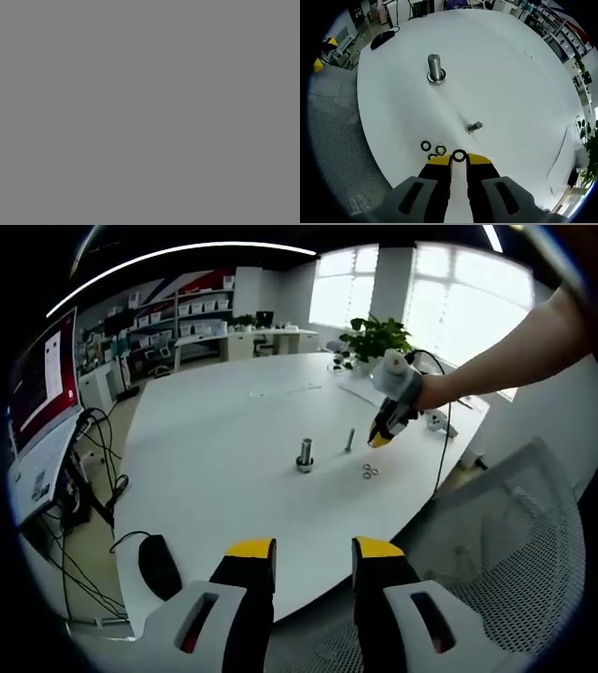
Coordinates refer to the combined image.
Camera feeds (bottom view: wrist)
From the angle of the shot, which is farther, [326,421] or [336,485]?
[326,421]

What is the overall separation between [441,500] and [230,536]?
0.428 m

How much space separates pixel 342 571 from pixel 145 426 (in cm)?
65.6

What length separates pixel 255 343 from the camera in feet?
13.029

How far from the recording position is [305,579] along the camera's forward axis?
0.232 meters

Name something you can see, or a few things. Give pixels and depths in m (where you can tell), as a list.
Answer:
- black computer mouse (160, 565): 0.188 m
- potted plant (375, 338): 0.888 m
- monitor (41, 379)
- mesh chair (509, 542)
- stud (305, 453): 0.372 m

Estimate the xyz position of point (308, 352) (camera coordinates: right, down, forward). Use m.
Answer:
(-0.036, -1.735, 3.142)

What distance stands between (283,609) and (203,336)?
3395 millimetres

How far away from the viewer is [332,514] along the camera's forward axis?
12.74 inches

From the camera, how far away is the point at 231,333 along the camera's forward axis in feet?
8.596

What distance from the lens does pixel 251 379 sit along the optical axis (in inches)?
31.14

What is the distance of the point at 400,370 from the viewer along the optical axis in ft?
0.853

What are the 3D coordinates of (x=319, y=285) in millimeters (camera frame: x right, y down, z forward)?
(198, -3619, 3156)

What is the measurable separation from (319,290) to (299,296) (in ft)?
2.279

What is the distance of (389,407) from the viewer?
1.168 ft

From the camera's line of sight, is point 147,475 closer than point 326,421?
Yes

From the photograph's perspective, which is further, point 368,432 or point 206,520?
point 368,432

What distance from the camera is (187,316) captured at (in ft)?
11.089
